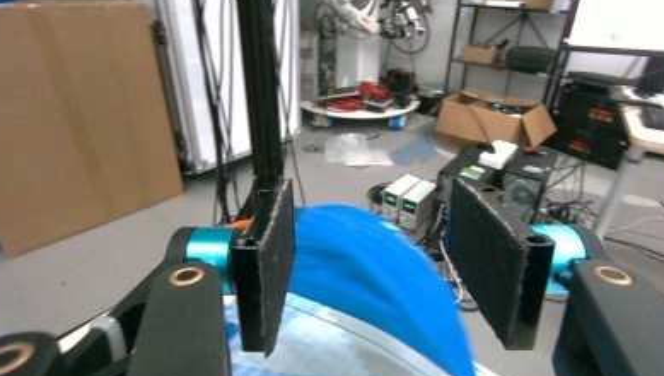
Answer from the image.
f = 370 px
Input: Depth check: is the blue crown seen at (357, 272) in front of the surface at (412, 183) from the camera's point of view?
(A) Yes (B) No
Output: A
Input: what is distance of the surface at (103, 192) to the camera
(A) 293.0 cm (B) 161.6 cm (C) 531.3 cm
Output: B
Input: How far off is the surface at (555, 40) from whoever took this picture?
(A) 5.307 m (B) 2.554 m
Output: B
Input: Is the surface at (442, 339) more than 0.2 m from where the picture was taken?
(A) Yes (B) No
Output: B
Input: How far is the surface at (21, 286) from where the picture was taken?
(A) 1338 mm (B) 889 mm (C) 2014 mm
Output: A
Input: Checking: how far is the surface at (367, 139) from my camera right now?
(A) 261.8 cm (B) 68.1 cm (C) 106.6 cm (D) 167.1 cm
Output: A
